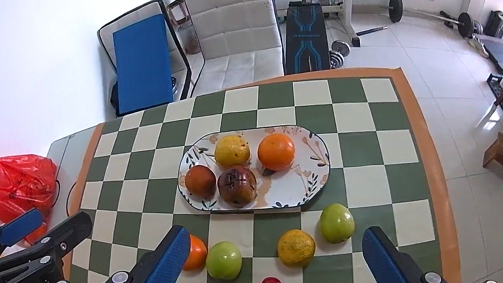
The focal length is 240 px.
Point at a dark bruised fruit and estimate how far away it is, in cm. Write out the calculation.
Pixel: (238, 186)
Endpoints: (231, 167), (244, 206)
Apparent span = sqrt((244 - 231)^2 + (206 - 167)^2) = 41 px
Real span: about 6.7 cm
Depth = focal length * real span / apparent span = 240 * 6.7 / 41 = 39.2 cm
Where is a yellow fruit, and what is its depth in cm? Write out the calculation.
Pixel: (233, 150)
Endpoints: (214, 154), (249, 148)
Apparent span = sqrt((249 - 214)^2 + (154 - 148)^2) = 36 px
Real span: about 6.2 cm
Depth = focal length * real span / apparent span = 240 * 6.2 / 36 = 41.3 cm
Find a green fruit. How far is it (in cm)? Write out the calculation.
Pixel: (336, 222)
Endpoints: (319, 231), (352, 215)
Apparent span = sqrt((352 - 319)^2 + (231 - 215)^2) = 37 px
Real span: about 5.4 cm
Depth = focal length * real span / apparent span = 240 * 5.4 / 37 = 35.0 cm
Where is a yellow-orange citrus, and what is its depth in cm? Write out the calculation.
Pixel: (295, 247)
Endpoints: (276, 248), (316, 248)
Apparent span = 316 - 276 = 40 px
Real span: about 5.6 cm
Depth = focal length * real span / apparent span = 240 * 5.6 / 40 = 33.6 cm
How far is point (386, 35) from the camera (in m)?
1.699
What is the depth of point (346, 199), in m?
0.388
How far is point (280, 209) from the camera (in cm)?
39.8
